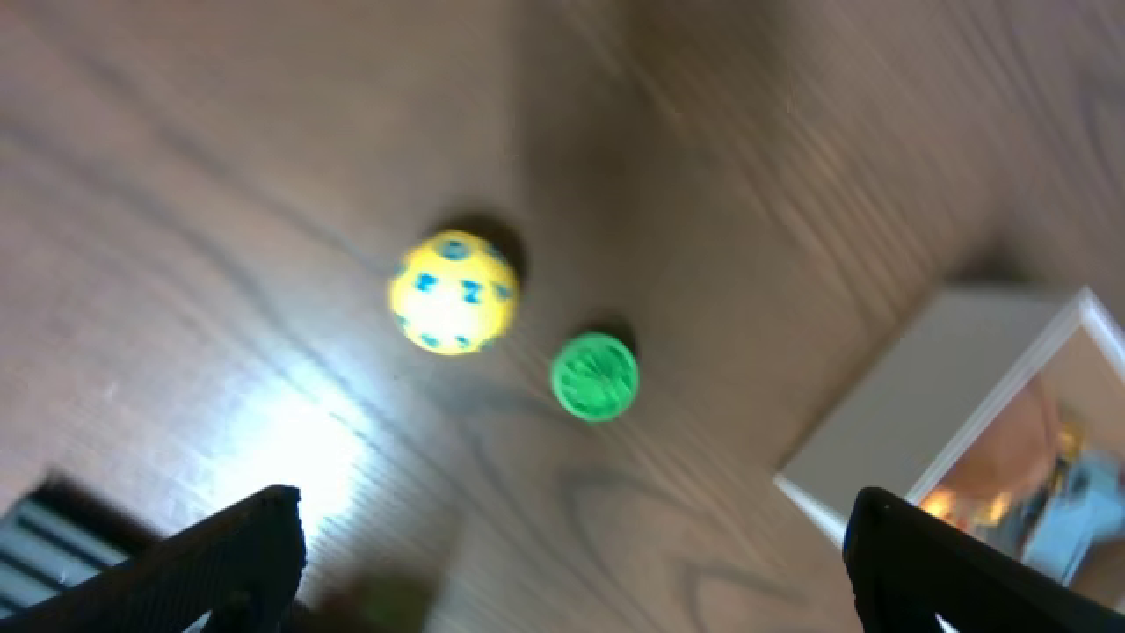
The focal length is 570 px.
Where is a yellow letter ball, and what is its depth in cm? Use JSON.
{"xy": [454, 289], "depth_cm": 28.1}
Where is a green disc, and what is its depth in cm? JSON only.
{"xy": [595, 377], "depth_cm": 34.2}
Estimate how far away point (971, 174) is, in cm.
41.0
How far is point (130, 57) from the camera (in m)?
0.30
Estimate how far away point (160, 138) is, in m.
0.30
